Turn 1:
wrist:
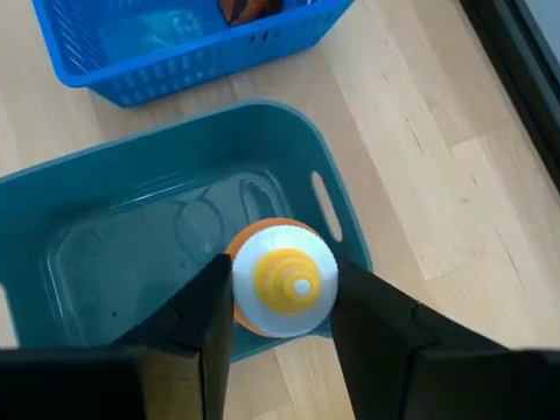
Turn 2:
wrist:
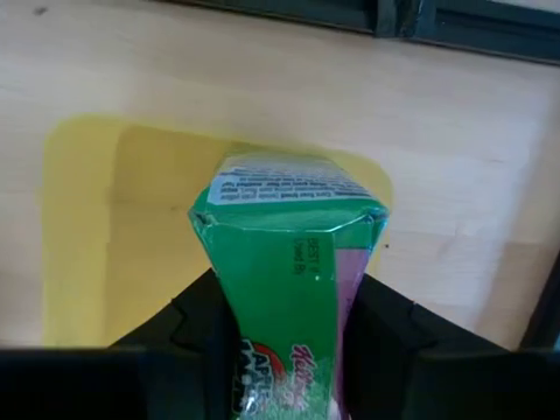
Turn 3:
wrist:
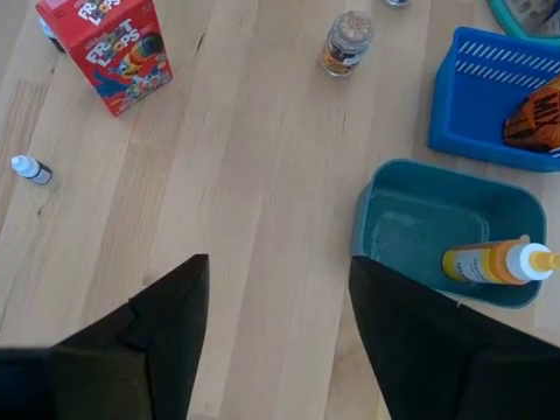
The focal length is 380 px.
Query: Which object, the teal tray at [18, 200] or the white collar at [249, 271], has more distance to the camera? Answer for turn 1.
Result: teal tray
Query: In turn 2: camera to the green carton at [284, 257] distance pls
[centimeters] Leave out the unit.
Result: 7.5
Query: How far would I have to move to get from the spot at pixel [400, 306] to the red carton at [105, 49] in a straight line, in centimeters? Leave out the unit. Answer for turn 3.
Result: 28.8
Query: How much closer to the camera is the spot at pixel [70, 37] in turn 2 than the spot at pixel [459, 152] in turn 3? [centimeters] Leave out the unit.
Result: 22.6
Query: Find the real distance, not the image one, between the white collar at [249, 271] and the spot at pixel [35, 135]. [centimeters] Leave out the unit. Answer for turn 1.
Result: 18.2
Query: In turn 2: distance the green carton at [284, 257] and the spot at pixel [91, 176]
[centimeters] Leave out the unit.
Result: 15.3
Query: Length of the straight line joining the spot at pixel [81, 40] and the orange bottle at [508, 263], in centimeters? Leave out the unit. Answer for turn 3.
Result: 35.2
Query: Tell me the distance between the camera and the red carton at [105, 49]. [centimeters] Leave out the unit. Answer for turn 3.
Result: 27.6
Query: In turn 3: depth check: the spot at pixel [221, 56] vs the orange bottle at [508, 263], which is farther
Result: spot at pixel [221, 56]
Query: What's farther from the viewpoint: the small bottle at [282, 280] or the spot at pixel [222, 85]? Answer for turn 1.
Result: spot at pixel [222, 85]
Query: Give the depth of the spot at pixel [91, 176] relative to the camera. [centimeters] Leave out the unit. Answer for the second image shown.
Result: 18.9
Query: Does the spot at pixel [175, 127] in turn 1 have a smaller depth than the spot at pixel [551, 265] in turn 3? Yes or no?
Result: yes
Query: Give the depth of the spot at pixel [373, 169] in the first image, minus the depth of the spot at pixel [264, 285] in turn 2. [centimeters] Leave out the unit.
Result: 15.2
